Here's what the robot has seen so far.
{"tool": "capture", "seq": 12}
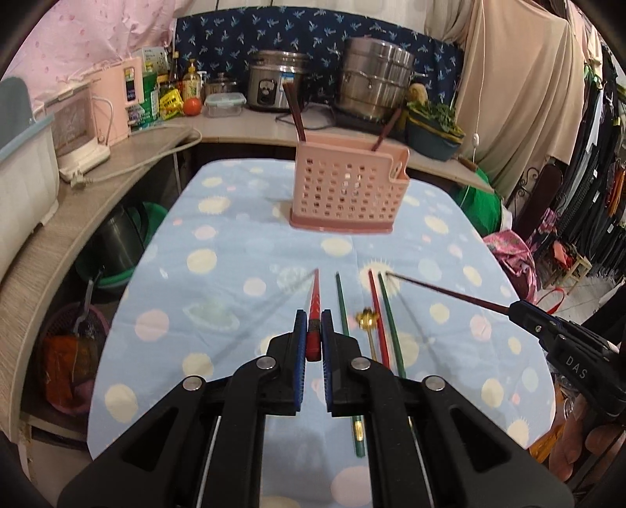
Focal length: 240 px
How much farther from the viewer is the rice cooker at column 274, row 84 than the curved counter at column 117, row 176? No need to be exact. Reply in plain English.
From the viewpoint, the rice cooker at column 274, row 84 is farther than the curved counter at column 117, row 176 by approximately 38 centimeters.
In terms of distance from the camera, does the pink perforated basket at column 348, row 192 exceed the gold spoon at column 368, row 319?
Yes
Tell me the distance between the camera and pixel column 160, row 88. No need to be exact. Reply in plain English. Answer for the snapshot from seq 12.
Relative to the camera, pixel column 160, row 88 sits at a depth of 66 centimeters.
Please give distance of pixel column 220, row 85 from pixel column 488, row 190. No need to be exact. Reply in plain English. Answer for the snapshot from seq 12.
The distance from pixel column 220, row 85 to pixel column 488, row 190 is 119 centimeters.
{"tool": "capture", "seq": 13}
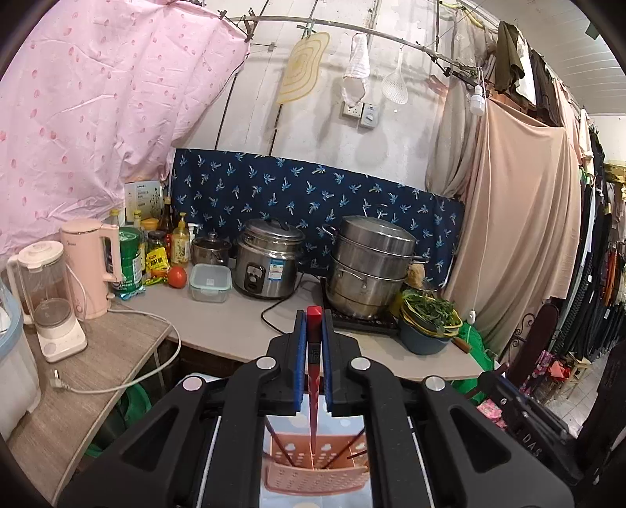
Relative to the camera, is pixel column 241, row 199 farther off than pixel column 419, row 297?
Yes
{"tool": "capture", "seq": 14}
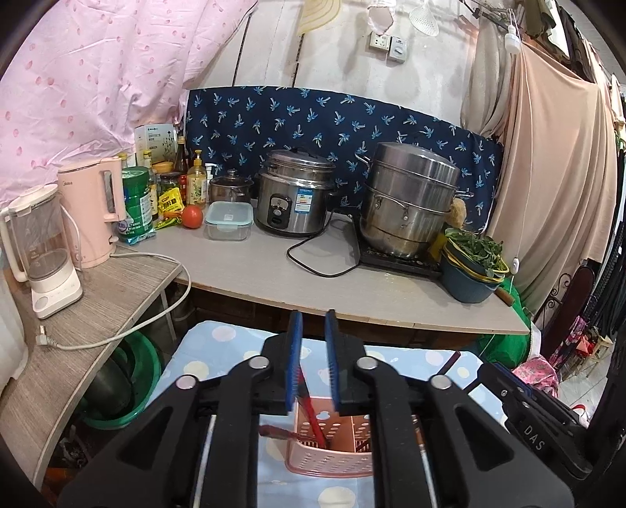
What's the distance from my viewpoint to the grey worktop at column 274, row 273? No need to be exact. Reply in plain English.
The picture puts the grey worktop at column 274, row 273 at a depth of 60 centimeters.
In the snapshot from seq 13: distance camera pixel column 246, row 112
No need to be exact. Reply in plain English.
Measured from the camera, pixel column 246, row 112 is 102 centimeters away.
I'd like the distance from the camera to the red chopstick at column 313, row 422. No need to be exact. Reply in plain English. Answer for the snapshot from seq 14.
Looking through the camera, the red chopstick at column 313, row 422 is about 21 centimeters away.
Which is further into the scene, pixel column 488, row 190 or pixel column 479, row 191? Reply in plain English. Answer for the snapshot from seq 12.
Measured from the camera, the farther of pixel column 488, row 190 and pixel column 479, row 191 is pixel column 479, row 191.
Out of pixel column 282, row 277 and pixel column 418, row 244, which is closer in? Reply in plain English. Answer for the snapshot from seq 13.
Comparing pixel column 282, row 277 and pixel column 418, row 244, the smaller distance from the camera belongs to pixel column 282, row 277.
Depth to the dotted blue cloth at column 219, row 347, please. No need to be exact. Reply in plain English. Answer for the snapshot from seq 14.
The dotted blue cloth at column 219, row 347 sits 41 centimeters from the camera.
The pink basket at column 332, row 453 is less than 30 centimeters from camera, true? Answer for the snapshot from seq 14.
Yes
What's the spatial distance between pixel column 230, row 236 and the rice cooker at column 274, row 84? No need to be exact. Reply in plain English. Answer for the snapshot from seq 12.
Measured point to point, pixel column 230, row 236 and the rice cooker at column 274, row 84 are 69 centimeters apart.
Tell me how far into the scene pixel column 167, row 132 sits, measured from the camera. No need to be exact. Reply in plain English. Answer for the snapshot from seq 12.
The estimated depth of pixel column 167, row 132 from the camera is 51 centimeters.
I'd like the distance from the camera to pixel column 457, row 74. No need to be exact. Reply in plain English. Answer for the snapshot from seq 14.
Pixel column 457, row 74 has a depth from the camera of 77 centimeters.
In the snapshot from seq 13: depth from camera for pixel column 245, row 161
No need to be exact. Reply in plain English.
The estimated depth of pixel column 245, row 161 from the camera is 99 centimeters.
